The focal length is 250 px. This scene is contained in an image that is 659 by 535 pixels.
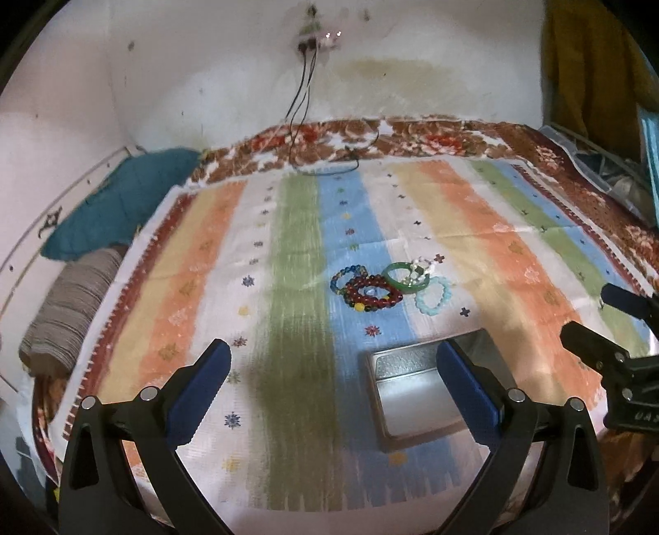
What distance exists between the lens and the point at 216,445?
22.3 centimetres

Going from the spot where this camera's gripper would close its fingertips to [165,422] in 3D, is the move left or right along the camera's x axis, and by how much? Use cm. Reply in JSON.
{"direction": "left", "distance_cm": 5.1}

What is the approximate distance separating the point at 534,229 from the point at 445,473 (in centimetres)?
55.2

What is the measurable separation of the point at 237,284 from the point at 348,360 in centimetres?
23.1

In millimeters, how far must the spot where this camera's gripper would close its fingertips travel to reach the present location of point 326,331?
212

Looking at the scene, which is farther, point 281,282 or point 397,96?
point 397,96

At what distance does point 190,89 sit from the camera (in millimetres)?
728

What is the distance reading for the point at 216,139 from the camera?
91.4cm

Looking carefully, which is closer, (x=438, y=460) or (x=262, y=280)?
(x=438, y=460)

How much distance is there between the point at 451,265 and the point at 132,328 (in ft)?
1.948

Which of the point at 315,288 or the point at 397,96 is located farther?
the point at 397,96

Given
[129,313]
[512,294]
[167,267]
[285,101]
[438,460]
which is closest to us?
[438,460]

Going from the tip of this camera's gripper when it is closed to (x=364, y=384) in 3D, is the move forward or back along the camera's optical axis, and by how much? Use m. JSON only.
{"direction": "forward", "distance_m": 0.148}

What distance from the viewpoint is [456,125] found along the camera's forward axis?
0.875 meters

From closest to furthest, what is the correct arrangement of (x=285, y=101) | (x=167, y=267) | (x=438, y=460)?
1. (x=438, y=460)
2. (x=167, y=267)
3. (x=285, y=101)

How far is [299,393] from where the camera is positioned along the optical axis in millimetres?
273

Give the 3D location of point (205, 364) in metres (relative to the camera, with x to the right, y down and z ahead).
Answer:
(-0.051, 0.037, 0.086)

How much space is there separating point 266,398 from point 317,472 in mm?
109

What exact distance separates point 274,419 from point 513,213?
2.160 feet

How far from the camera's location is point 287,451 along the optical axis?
0.725ft

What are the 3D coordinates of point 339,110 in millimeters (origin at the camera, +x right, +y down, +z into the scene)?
(22, -662, 886)

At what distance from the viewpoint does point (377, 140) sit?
2.720ft

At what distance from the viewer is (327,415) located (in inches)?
9.87

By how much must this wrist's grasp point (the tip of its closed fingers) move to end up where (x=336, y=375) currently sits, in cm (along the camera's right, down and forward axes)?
(0.3, 9.1, 15.9)

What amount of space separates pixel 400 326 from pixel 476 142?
87.9 cm

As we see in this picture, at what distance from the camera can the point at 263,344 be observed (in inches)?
12.88

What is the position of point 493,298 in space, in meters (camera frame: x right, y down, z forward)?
(0.253, 0.043, 0.342)
